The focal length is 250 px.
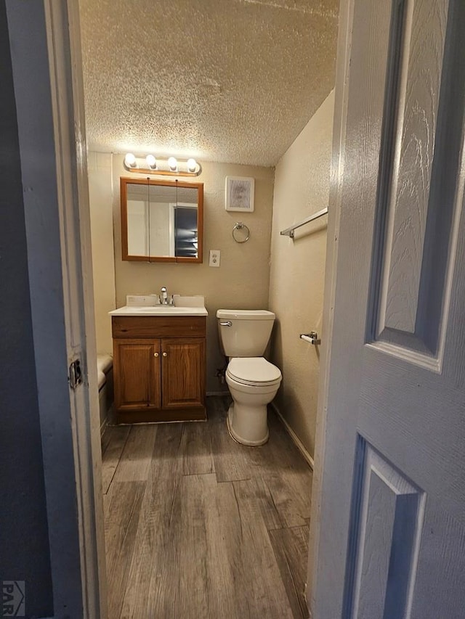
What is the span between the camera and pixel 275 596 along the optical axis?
2.86 ft

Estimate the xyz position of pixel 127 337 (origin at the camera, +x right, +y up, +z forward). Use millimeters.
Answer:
(-751, -203, 1794)

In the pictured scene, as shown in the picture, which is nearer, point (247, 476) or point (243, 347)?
point (247, 476)

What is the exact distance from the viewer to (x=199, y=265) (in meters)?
2.23

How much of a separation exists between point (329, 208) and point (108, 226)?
6.45ft

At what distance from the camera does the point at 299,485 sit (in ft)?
4.41

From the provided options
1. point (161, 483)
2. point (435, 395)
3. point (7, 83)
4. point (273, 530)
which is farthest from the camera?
point (161, 483)

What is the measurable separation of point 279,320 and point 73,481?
174cm

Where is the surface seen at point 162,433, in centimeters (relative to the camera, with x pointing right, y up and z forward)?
(-50, -89, 180)

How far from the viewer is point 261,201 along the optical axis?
2.25m

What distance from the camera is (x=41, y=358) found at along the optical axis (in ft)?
1.68

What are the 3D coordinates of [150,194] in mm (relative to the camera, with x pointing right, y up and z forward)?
(-684, 961, 2098)

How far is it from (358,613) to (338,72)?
1.18m

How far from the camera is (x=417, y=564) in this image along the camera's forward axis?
362mm

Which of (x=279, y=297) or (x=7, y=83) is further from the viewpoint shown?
(x=279, y=297)

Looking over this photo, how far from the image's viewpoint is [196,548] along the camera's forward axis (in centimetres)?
102

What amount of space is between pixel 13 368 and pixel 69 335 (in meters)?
0.14

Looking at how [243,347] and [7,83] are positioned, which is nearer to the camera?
[7,83]

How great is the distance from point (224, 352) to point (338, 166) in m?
1.66

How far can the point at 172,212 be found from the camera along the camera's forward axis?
2.14 metres

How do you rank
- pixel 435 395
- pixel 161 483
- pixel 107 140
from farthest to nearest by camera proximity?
pixel 107 140 → pixel 161 483 → pixel 435 395

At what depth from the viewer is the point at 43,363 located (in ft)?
1.69

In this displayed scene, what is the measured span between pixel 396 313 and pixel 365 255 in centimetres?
13
